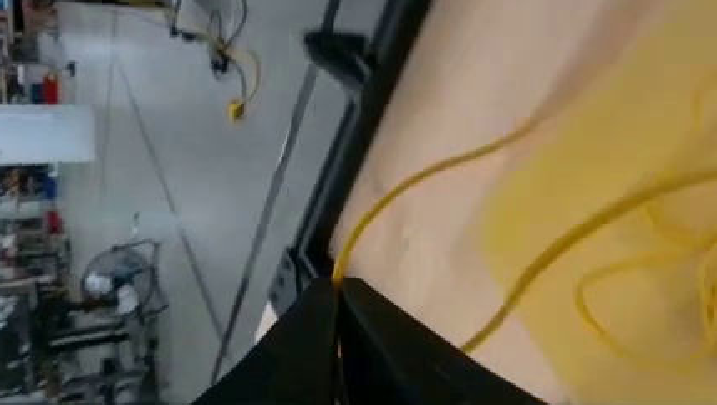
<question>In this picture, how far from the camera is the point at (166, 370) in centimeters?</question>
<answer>It's about 402 centimeters away.</answer>
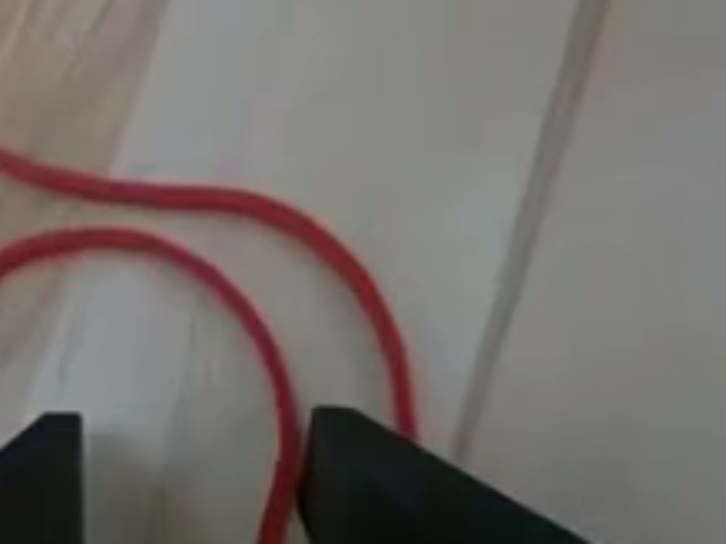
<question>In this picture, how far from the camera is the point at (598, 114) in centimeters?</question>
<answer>It's about 11 centimeters away.</answer>
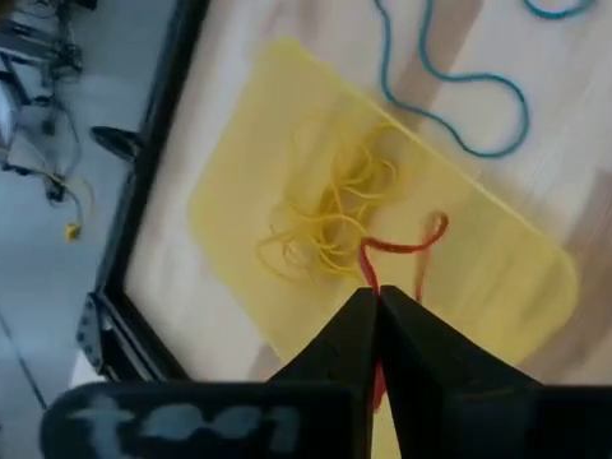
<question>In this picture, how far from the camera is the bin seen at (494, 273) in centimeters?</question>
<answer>It's about 20 centimeters away.</answer>
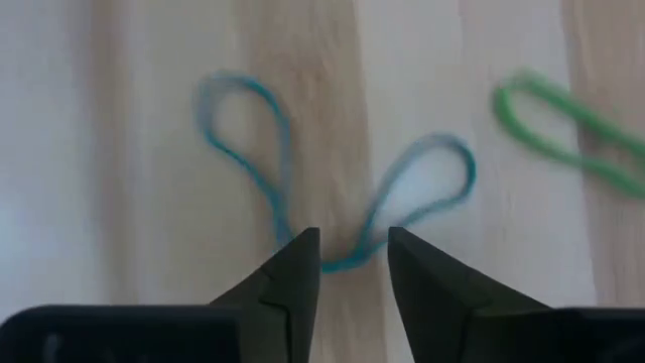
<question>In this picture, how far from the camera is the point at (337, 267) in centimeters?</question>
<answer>It's about 12 centimeters away.</answer>
